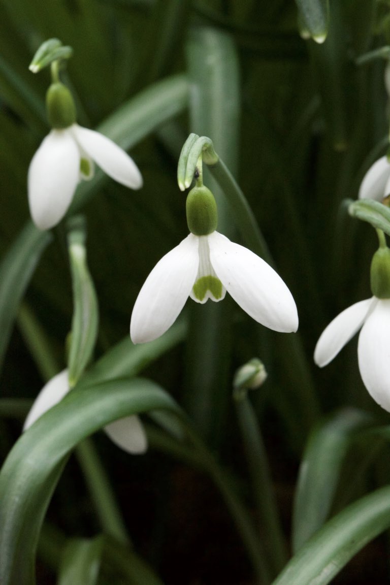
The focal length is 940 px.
[request] Report the longest visible dimension of the green leaf near <80, 305>. Round it.
[reply] approx. 0.03 m
[request] Say the depth of the inner petal segment near <206, 277>. Round it.
[reply] approx. 0.14 m
[request] Between the green leaf near <80, 305> and the snowdrop flower near <209, 278>, how far is it? Round it.
[reply] approx. 0.04 m
